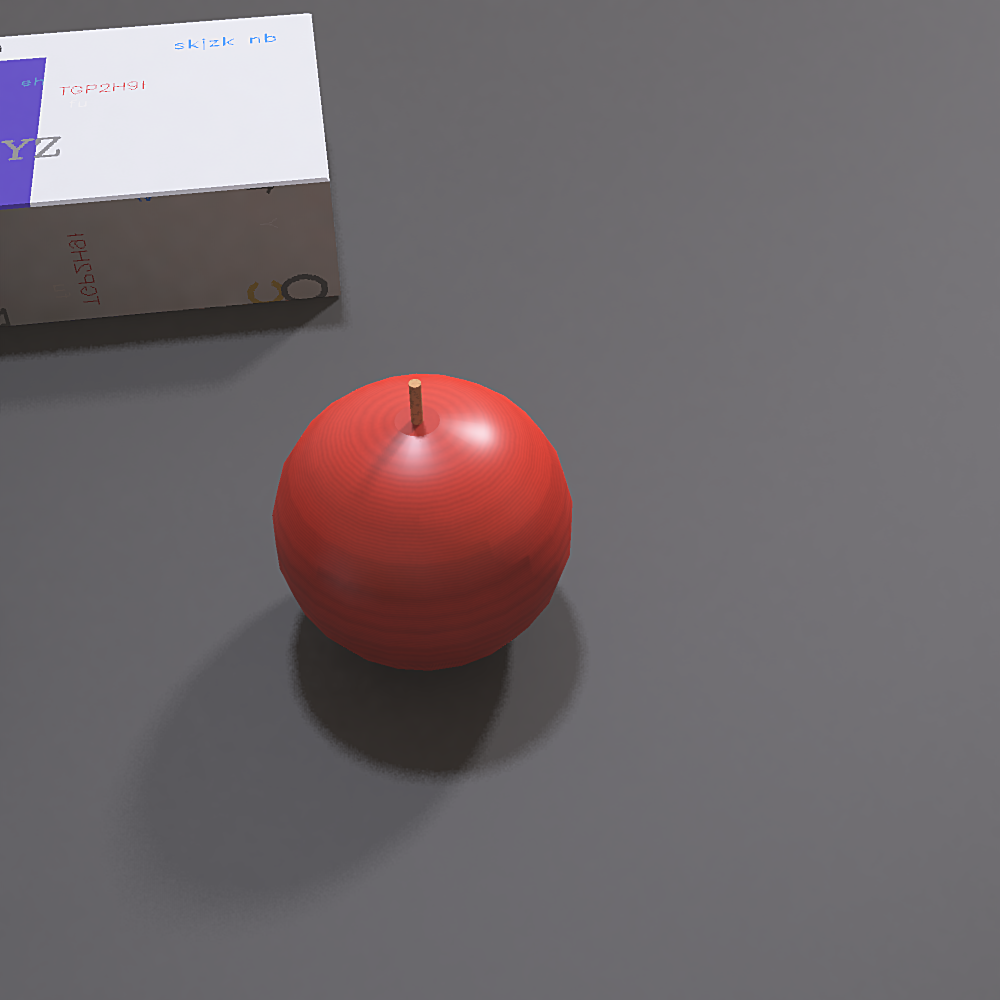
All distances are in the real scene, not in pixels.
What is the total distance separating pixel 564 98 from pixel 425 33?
6.2 cm

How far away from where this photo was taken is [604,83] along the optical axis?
0.524 meters

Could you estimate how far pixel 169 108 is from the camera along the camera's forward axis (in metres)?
0.444

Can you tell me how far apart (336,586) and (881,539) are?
0.451 ft

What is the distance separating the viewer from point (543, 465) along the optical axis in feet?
1.088

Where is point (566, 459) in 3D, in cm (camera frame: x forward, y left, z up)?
(40.2, -1.7, 1.0)

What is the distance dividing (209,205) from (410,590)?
152 millimetres

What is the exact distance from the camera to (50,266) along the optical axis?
1.402 ft

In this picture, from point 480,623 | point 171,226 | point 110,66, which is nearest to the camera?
point 480,623

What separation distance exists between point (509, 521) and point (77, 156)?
0.602 feet

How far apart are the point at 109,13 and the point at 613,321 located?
0.779 feet

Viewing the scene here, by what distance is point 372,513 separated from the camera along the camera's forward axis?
1.039ft

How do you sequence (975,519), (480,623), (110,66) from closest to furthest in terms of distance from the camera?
1. (480,623)
2. (975,519)
3. (110,66)

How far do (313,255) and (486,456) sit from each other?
13.6 cm

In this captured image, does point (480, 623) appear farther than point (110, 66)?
No

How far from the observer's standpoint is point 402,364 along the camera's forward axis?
1.404 feet

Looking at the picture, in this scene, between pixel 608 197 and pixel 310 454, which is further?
pixel 608 197

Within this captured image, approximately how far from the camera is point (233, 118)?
44.0 centimetres

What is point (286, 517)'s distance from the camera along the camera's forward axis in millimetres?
330

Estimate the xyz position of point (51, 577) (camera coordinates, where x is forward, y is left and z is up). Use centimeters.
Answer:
(37.6, 10.5, -1.8)

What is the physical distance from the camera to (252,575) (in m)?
0.376

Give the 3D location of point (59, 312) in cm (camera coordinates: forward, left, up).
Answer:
(43.8, 12.0, 5.1)

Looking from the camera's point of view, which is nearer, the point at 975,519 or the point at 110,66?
the point at 975,519
